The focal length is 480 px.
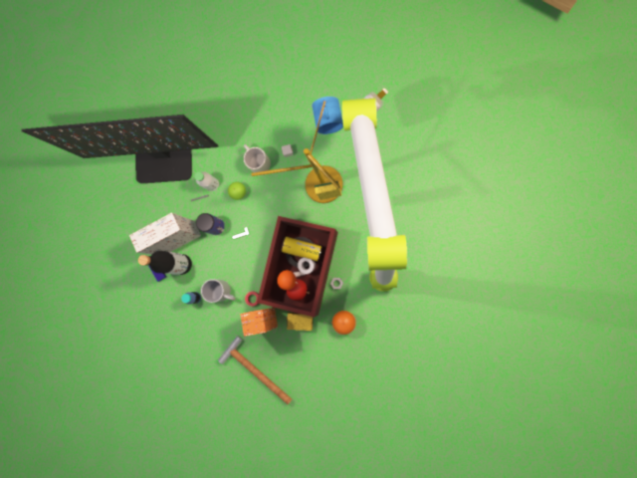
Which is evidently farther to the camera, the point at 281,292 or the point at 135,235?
the point at 281,292

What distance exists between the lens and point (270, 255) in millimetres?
1622

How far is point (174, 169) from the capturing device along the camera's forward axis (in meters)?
1.809

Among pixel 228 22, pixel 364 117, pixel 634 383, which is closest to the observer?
pixel 364 117

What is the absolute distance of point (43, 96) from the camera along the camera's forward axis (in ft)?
6.287

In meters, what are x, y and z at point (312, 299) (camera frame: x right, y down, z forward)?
(-0.023, 0.213, 1.708)

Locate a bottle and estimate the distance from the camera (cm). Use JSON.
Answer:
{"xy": [167, 262], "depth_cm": 158.2}

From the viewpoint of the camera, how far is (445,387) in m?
1.629

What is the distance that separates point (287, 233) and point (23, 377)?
1.134 metres

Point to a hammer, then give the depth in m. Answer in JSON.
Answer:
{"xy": [252, 368], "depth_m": 1.688}

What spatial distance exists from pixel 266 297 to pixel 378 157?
75.2 centimetres

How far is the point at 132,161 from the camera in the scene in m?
1.844

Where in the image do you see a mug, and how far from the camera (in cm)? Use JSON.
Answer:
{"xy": [256, 159], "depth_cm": 178.1}

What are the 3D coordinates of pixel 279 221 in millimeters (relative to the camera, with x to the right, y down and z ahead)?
(-132, -59, 1629)

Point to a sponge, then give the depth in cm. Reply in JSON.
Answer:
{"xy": [299, 322], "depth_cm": 167.8}

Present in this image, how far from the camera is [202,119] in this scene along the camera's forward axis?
182.6 centimetres

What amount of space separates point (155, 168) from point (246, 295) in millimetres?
592

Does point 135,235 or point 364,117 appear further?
point 135,235

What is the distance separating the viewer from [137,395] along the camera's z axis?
175.4 centimetres

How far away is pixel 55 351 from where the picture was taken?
5.935 feet

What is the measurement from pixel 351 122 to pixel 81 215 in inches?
47.76
